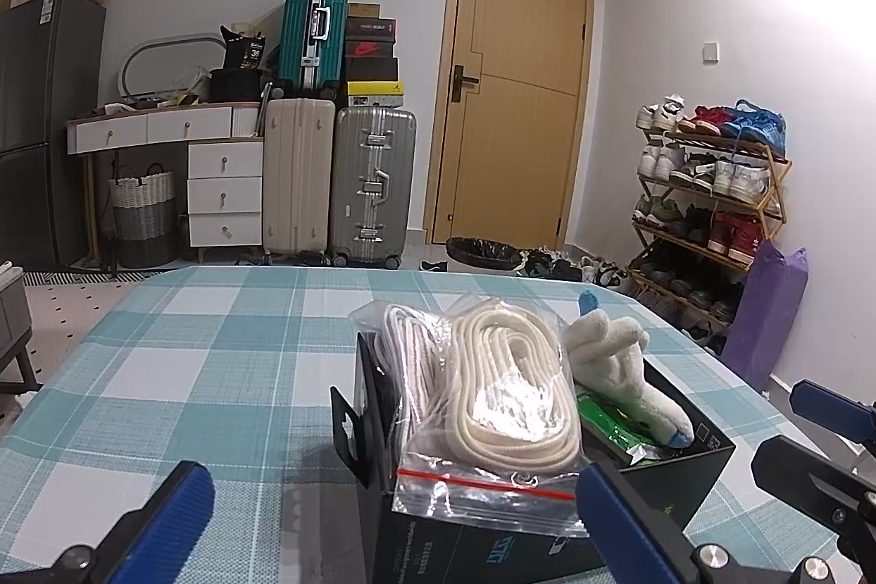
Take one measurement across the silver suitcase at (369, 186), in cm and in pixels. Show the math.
Actual size ≈ 34.6 cm
Opposite edges: (331, 184), (410, 190)
Size in pixels = √((410 - 331)² + (190 - 184)²) = 79 px
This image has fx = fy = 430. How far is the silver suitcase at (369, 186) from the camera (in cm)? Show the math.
Distance = focal length · actual size / size in pixels = 430 · 34.6 / 79 = 188.3 cm
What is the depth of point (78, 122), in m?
1.396
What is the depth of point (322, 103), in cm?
161.0
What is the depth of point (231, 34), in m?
1.458
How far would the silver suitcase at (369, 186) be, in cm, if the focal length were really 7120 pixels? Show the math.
Distance = focal length · actual size / size in pixels = 7120 · 34.6 / 79 = 3118.4 cm
